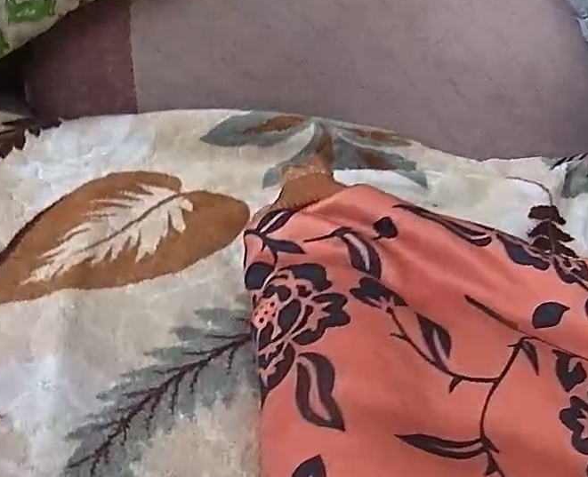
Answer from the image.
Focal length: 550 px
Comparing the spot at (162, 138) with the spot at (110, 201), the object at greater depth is the spot at (162, 138).
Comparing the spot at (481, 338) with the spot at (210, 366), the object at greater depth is the spot at (210, 366).
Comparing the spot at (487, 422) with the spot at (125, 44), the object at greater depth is the spot at (125, 44).
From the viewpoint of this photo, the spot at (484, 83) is 46.4 centimetres away.
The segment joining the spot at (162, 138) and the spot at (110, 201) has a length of 7.4 centimetres.
